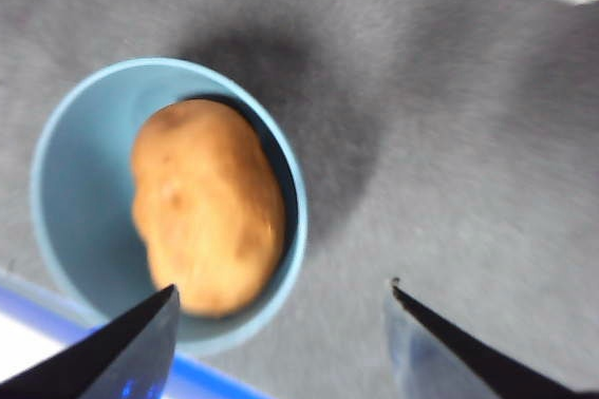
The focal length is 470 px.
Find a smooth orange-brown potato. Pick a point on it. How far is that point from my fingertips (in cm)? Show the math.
Where the fingertips would meet: at (286, 296), depth ~ 13.4 cm
Smooth orange-brown potato: at (209, 201), depth ~ 19.0 cm
Ahead = object depth - fingertip depth = 19.0 - 13.4 = 5.6 cm
Right of the fingertips ~ -3.1 cm
Down from the fingertips ~ -2.7 cm
Total distance = sqrt(ahead**2 + right**2 + down**2) = sqrt(5.6**2 + (-3.1)**2 + (-2.7)**2) = 6.9 cm
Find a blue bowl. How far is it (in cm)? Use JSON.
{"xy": [92, 248], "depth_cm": 22.8}
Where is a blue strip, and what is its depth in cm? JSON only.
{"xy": [195, 385], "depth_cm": 28.0}
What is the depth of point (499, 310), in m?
0.226
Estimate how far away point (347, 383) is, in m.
0.252
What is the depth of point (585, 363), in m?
0.221
